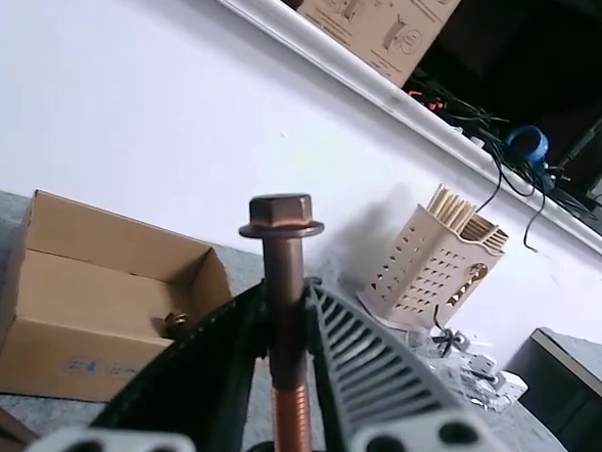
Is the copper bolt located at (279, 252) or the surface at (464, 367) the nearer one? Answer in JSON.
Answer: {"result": "copper bolt located at (279, 252)"}
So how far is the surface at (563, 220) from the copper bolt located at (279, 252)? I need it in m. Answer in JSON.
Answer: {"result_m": 0.810}
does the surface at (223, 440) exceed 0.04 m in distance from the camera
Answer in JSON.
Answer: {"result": true}
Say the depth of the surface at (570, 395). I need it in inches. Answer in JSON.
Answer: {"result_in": 36.7}
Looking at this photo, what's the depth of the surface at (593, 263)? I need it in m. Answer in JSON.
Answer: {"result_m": 0.920}
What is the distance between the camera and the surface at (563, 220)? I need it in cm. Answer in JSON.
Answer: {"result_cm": 78.9}
